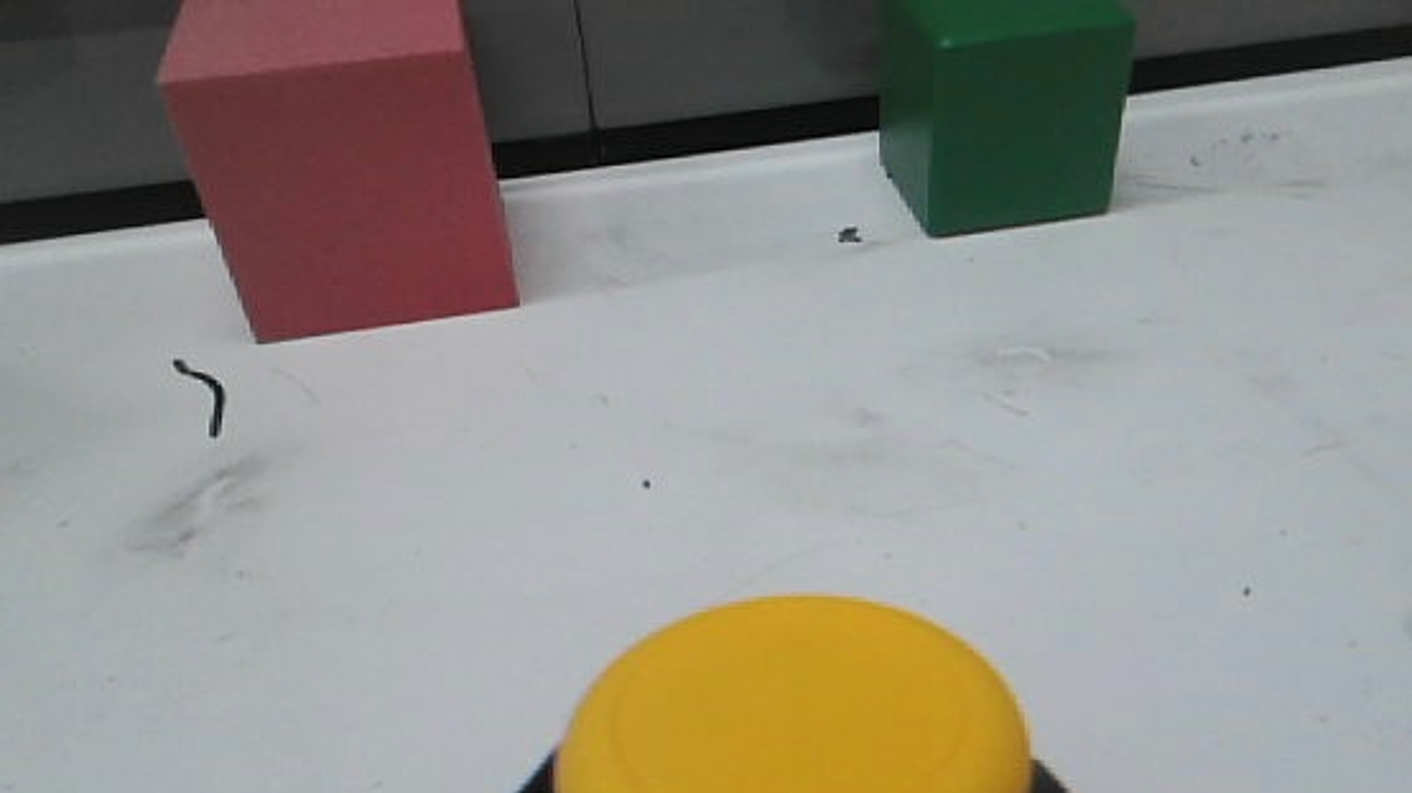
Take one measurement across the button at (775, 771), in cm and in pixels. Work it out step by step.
True span ≈ 3.8 cm
Edges: (556, 771), (1030, 771)
Span in pixels = 1030 − 556 = 474 px
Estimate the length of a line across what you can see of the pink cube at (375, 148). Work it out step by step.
True span ≈ 5.9 cm
Edges: (195, 178), (485, 130)
Span in pixels = √((485 − 195)² + (178 − 130)²) = 294 px
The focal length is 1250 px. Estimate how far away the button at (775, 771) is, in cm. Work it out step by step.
Depth = focal length × true span / span in pixels = 1250 × 3.8 / 474 = 10.0 cm
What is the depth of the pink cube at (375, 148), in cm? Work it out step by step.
Depth = focal length × true span / span in pixels = 1250 × 5.9 / 294 = 25.1 cm
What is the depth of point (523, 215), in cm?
33.0
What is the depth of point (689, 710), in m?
0.102
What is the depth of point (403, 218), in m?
0.275
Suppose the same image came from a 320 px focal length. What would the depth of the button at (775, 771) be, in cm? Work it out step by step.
Depth = focal length × true span / span in pixels = 320 × 3.8 / 474 = 2.6 cm
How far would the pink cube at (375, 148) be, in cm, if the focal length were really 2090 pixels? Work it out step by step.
Depth = focal length × true span / span in pixels = 2090 × 5.9 / 294 = 41.9 cm
